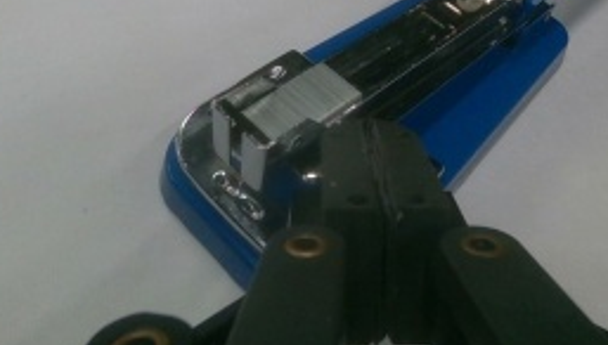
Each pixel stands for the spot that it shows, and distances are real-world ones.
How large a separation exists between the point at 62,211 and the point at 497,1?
0.420 feet

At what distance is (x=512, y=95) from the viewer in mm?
148

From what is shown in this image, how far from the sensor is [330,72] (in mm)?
106

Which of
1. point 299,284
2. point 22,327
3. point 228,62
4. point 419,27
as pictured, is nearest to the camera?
point 299,284

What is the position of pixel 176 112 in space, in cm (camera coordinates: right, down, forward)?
(-3.6, -1.7, 14.6)

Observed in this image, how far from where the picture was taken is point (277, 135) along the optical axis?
97mm

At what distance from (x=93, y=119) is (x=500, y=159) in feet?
0.38

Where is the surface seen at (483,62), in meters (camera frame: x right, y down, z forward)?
(0.053, -0.033, 0.149)

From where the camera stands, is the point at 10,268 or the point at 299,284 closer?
the point at 299,284

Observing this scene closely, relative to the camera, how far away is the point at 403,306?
0.253ft

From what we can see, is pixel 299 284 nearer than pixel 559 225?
Yes

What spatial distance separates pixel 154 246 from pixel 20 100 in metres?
0.06

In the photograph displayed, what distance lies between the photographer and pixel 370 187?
0.263 feet

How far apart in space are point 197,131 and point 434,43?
64 mm

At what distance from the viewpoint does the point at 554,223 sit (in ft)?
0.45

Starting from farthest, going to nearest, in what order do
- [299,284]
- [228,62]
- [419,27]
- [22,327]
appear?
[228,62] → [419,27] → [22,327] → [299,284]

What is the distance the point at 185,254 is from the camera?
0.404 feet

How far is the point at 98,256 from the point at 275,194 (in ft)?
0.18

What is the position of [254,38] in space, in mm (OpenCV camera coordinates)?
(-16, -44, 165)

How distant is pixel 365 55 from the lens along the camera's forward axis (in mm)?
123

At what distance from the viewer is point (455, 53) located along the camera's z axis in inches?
5.23

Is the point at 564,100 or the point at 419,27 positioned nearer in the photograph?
the point at 419,27

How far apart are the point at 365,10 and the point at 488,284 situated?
0.13m
